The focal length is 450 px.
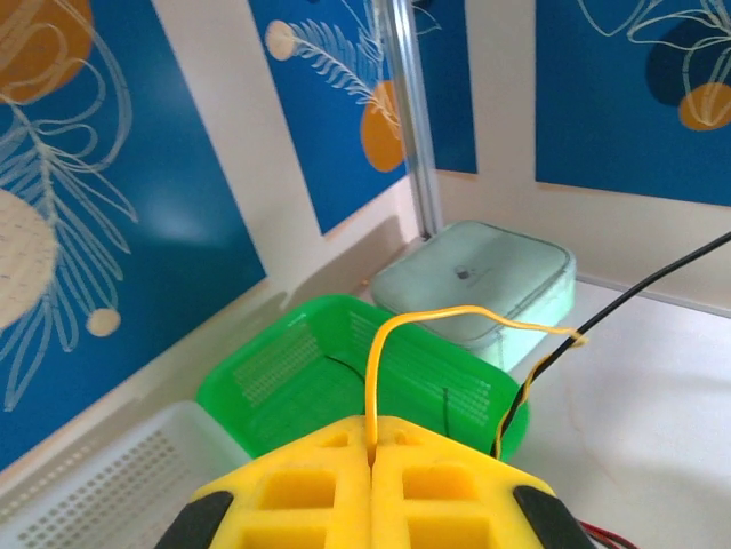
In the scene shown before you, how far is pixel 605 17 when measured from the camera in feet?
1.918

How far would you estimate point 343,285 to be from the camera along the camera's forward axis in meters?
0.857

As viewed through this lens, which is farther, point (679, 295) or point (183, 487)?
point (679, 295)

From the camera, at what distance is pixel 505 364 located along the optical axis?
0.601m

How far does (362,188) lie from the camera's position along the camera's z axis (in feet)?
2.723

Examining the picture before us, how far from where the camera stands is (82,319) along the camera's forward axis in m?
0.527

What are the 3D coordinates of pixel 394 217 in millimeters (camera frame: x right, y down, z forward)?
(58, -114, 923)

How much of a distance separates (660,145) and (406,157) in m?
0.436

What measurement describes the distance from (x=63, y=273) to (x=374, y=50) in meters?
0.582

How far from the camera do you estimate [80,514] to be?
0.507m

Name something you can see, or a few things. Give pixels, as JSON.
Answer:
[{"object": "black cable", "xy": [617, 303]}, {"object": "yellow cable", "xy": [454, 311]}]

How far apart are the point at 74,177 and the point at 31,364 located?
21.4 centimetres

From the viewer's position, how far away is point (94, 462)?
0.511 metres

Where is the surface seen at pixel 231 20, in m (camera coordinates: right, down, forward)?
(-0.172, -0.324, 0.569)

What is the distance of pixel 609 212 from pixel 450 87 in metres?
0.341

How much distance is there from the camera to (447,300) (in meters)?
0.640

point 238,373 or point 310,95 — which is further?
point 310,95

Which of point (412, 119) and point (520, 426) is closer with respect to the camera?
point (520, 426)
